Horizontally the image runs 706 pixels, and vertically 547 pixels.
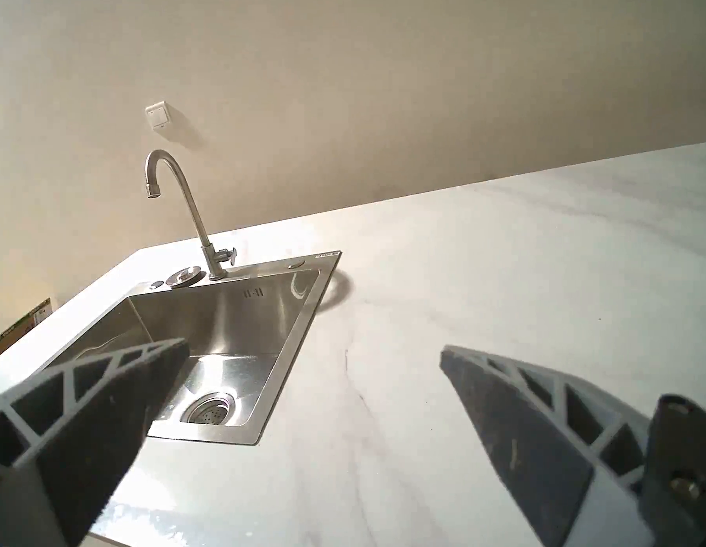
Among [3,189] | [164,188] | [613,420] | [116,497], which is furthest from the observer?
[3,189]

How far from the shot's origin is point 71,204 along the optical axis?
4.508 feet

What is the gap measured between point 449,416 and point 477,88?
977 millimetres

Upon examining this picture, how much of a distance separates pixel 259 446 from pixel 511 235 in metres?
0.51

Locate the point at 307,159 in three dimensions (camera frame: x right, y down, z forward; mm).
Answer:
(-138, -362, 1192)

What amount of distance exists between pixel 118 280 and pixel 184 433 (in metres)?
0.71

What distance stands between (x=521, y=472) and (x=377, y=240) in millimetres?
695

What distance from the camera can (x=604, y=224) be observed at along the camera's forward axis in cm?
59.9

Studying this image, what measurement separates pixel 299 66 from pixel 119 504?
1112 mm

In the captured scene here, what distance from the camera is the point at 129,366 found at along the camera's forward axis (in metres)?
0.08

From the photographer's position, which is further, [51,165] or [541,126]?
[51,165]

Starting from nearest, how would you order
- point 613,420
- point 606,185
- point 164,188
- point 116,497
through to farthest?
point 613,420, point 116,497, point 606,185, point 164,188

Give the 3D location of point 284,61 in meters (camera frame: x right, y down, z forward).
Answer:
(-0.194, -0.627, 1.052)

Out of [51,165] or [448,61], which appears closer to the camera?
[448,61]

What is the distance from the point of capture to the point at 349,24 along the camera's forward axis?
3.246 ft

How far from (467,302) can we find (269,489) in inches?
12.90

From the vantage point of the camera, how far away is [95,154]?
1257mm

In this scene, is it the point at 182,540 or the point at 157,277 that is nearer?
the point at 182,540

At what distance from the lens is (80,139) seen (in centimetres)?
123.1

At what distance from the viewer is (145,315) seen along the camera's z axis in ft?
2.78

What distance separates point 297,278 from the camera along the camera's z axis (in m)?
0.70

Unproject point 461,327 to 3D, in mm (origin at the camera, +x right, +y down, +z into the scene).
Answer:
(132, 66, 475)

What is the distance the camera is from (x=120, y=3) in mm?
988
